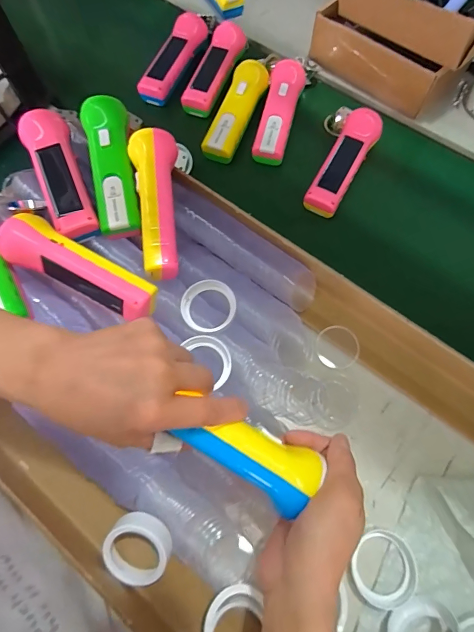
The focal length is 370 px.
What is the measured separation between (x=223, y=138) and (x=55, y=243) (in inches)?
10.06

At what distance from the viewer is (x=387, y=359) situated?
40.0cm

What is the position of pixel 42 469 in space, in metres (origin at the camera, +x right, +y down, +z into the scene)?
(-0.182, 0.141, 0.382)

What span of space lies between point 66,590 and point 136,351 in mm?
193

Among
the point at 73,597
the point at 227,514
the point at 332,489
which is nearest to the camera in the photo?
the point at 332,489

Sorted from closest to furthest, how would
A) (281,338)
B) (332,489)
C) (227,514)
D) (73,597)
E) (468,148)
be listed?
(332,489) < (73,597) < (227,514) < (281,338) < (468,148)

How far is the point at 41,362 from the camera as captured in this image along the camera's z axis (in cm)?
25.0

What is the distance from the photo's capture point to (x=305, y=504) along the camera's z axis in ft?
0.918

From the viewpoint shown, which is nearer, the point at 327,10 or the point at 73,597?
the point at 73,597

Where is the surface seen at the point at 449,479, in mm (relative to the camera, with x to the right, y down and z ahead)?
(199, 149, 355)

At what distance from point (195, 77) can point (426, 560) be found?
2.065 feet

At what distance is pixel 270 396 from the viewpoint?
0.390 m

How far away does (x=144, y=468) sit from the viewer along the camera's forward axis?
0.348 metres

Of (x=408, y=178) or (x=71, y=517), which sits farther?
(x=408, y=178)

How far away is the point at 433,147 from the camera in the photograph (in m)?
0.526

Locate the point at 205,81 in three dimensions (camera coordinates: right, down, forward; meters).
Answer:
(-0.045, -0.344, 0.518)

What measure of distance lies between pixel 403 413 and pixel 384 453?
0.141 ft

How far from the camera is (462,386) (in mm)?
365

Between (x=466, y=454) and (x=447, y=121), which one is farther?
(x=447, y=121)

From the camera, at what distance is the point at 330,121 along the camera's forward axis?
0.522 m

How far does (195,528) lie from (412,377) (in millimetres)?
253

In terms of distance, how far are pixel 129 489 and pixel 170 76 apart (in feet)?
1.768

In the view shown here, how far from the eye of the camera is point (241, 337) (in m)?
0.393
